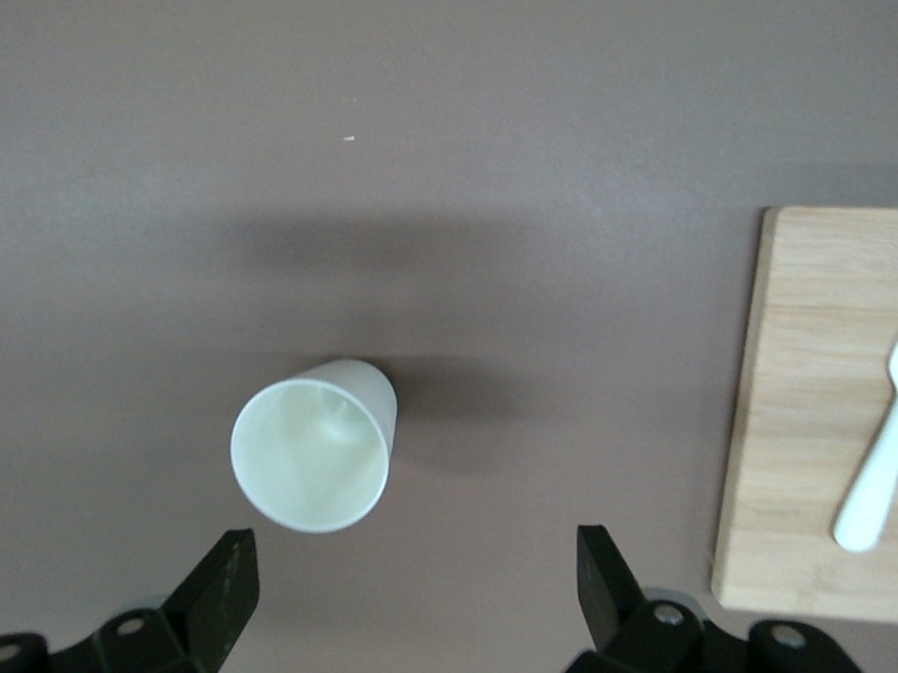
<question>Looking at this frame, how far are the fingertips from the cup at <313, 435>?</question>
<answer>Roughly 17 cm</answer>
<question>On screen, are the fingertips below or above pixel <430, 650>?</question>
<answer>Above</answer>
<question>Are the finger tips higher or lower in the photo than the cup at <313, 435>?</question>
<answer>Lower</answer>
